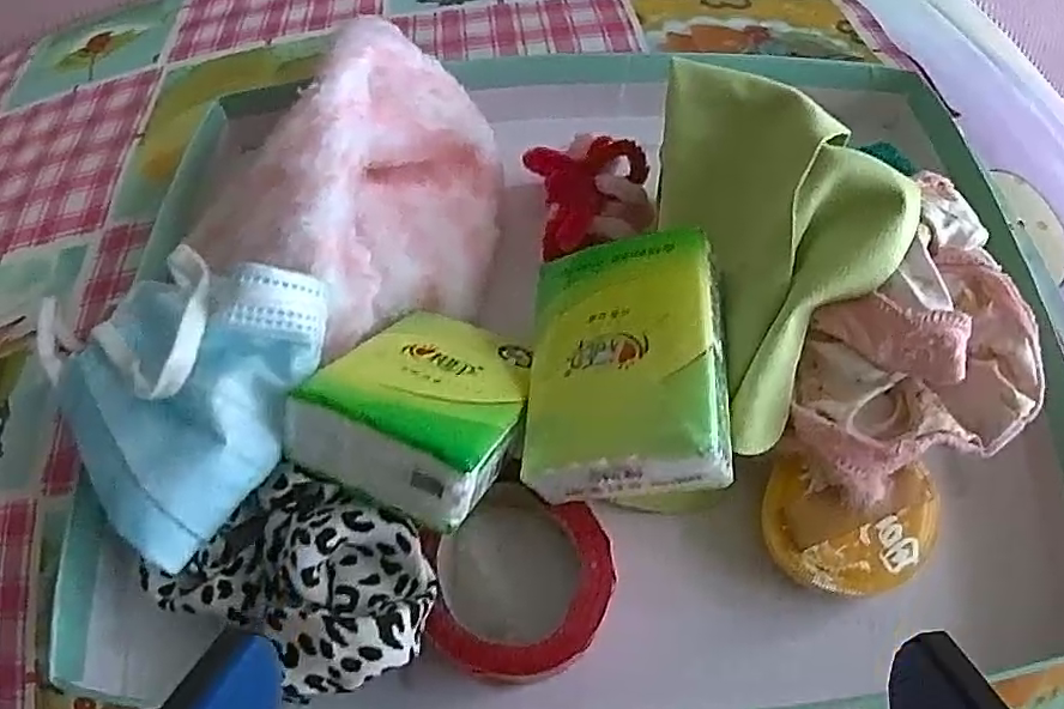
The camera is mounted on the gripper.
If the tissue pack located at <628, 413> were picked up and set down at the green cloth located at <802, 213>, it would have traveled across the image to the right.
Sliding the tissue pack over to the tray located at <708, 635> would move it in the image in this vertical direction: down.
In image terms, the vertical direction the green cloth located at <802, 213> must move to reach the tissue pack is down.
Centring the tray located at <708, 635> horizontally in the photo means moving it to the left.
